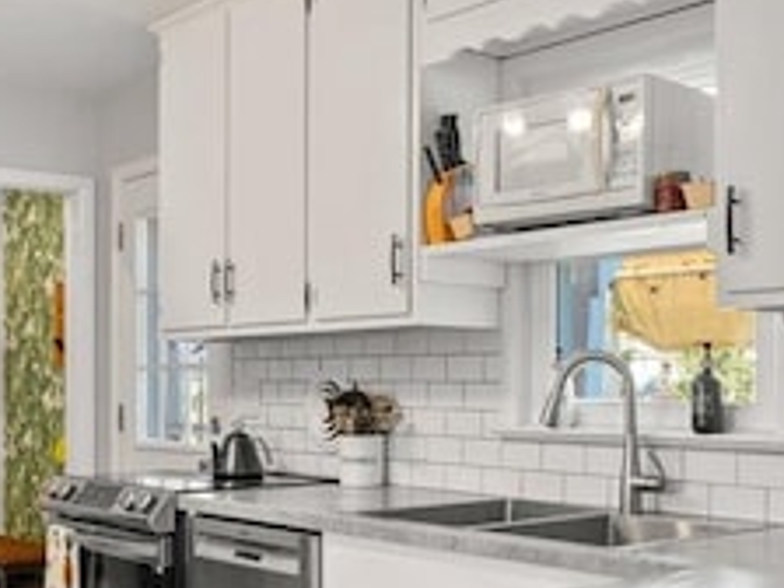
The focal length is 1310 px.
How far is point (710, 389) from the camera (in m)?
3.11
